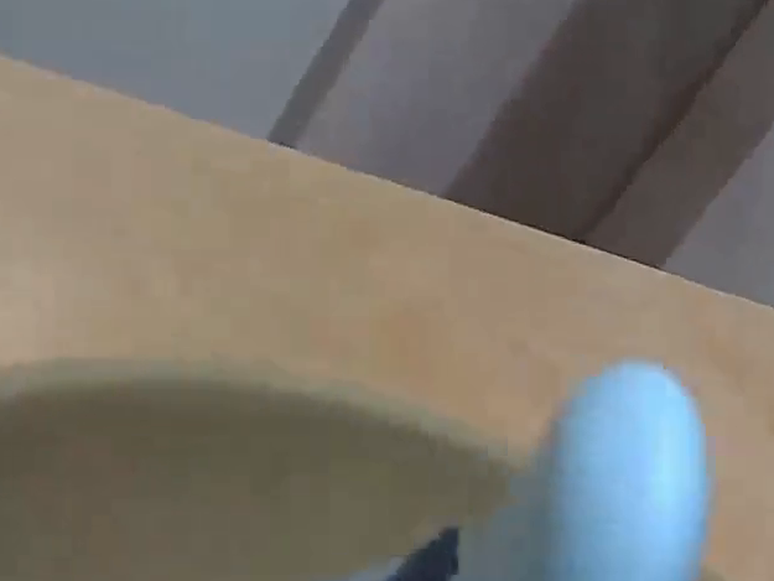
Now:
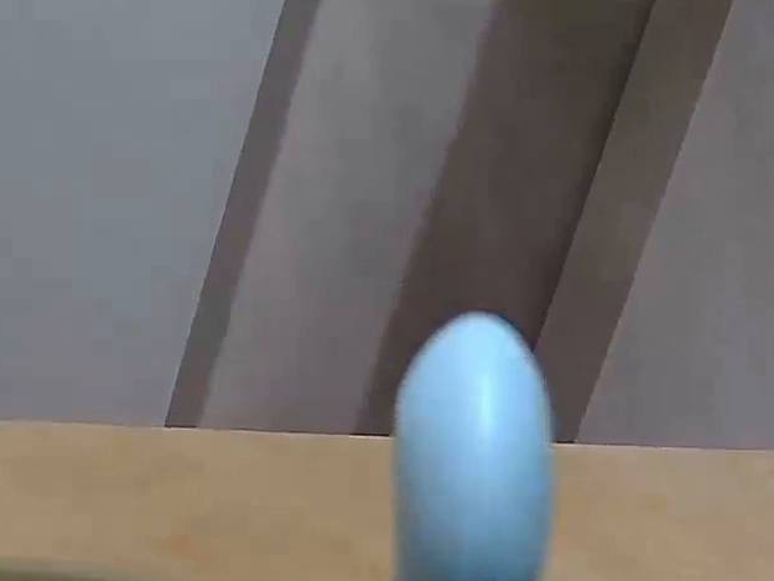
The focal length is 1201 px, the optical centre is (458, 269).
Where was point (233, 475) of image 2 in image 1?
[444, 256]
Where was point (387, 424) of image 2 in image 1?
[481, 195]
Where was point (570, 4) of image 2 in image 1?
out of view
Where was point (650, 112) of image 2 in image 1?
out of view
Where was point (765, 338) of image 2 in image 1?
out of view
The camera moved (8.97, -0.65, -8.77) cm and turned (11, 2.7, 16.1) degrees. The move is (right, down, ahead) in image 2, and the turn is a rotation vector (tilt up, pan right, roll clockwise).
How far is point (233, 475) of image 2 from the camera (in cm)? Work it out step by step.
In image 1: (444, 256)
Lens distortion: small
Without the rotation = (444, 256) rotated by (-11, -2.7, -16.1) degrees = (417, 499)
Disparity in x = 417 − 233 = 184 px
Pixels from centre = 417 − 458 = -41 px
Depth = (focal length × move right − pixels from centre × move ahead) / disparity = (1201 × 8.97 − (-41) × (-8.77)) / 184 = (10772.97 − 359.57) / 184 = 10413.4 / 184 = 56.6 cm
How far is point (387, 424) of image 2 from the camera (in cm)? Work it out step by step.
In image 1: (481, 195)
Lens distortion: small
Without the rotation = (481, 195) rotated by (-11, -2.7, -16.1) degrees = (436, 428)
Disparity in x = 436 − 387 = 49 px
Pixels from centre = 436 − 458 = -22 px
Depth = (focal length × move right − pixels from centre × move ahead) / disparity = (1201 × 8.97 − (-22) × (-8.77)) / 49 = (10772.97 − 192.94) / 49 = 10580.03 / 49 = 215.9 cm
